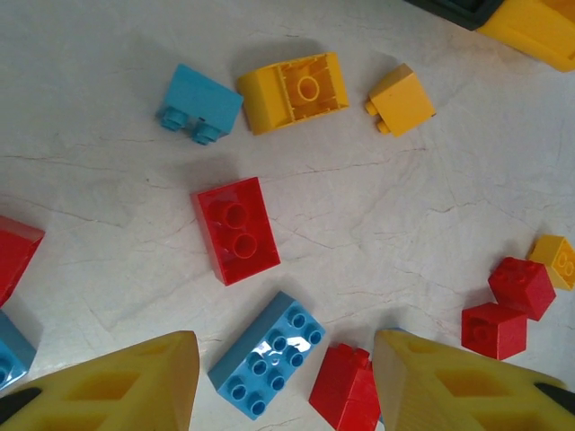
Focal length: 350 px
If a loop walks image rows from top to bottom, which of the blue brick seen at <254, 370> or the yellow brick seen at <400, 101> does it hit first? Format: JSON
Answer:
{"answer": "the yellow brick"}
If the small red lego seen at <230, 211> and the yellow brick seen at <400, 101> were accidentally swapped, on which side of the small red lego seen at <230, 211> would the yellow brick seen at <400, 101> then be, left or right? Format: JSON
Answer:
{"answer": "left"}
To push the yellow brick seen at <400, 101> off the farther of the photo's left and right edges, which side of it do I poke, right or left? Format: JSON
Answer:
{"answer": "right"}
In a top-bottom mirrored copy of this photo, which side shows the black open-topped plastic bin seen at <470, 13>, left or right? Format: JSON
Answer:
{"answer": "right"}
